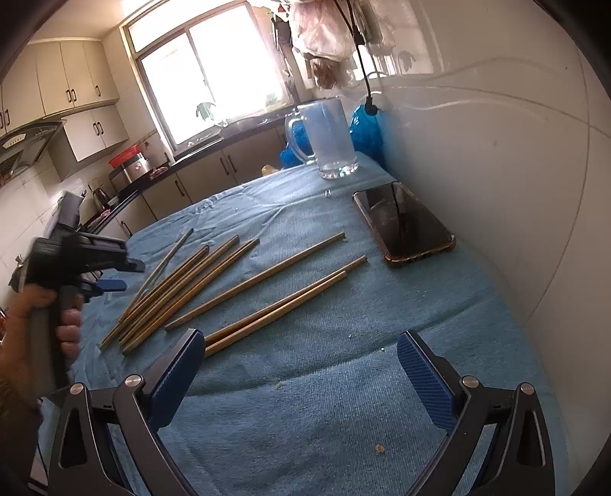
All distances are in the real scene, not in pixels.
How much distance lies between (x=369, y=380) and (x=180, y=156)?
210.0 centimetres

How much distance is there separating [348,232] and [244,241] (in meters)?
0.152

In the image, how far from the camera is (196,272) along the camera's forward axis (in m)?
0.304

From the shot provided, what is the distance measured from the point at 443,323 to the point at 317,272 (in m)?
0.133

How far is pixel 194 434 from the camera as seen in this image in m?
0.135

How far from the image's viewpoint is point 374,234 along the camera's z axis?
0.249 metres

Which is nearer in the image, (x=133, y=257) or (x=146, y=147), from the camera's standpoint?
(x=133, y=257)

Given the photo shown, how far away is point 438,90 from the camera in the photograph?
0.249 m

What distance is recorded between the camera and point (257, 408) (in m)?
0.146

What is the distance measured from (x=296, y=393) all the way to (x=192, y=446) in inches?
3.86

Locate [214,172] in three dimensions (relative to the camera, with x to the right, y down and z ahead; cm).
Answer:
(-56.9, -60.1, 139.0)

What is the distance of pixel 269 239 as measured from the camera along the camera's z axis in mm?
317

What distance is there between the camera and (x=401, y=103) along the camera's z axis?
389 mm

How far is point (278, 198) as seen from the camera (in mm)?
414

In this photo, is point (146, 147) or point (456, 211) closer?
point (456, 211)

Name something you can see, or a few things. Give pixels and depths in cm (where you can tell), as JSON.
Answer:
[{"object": "black phone", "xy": [405, 225], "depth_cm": 24.0}, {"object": "glass mug", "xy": [328, 141]}]

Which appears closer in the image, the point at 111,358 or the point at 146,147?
the point at 111,358

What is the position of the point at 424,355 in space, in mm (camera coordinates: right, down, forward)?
(52, 38, 83)
